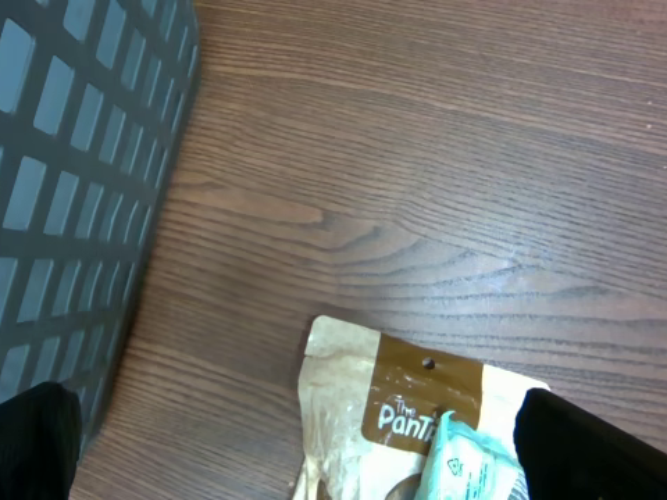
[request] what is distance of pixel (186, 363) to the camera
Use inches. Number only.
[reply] 12.1
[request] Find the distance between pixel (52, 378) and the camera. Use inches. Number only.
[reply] 7.9
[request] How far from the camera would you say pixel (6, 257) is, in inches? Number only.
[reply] 5.7
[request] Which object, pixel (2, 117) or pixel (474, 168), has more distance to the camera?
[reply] pixel (474, 168)
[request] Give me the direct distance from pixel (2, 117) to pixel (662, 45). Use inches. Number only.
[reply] 14.6
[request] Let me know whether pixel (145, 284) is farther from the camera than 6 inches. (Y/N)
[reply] Y
